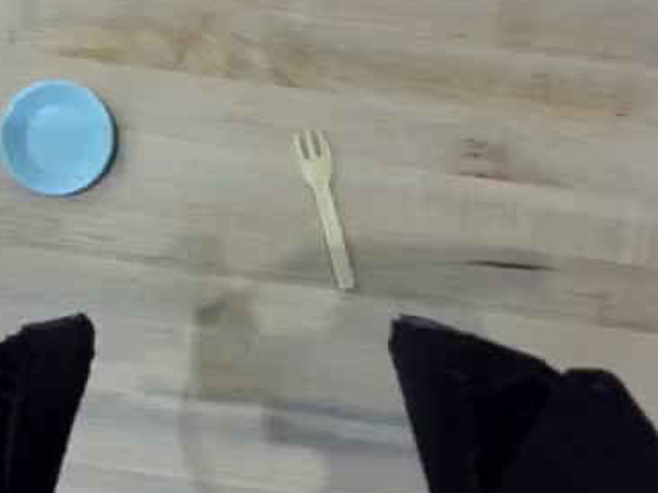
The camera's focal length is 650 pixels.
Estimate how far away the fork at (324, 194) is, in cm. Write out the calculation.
Real span: about 11.4 cm
Edges: (306, 131), (351, 287)
Span in pixels = sqrt((351 - 306)^2 + (287 - 131)^2) = 162 px
Distance = focal length * real span / span in pixels = 650 * 11.4 / 162 = 45.7 cm
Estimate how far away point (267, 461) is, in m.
0.463
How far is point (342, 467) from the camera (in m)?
0.463
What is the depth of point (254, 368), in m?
0.462
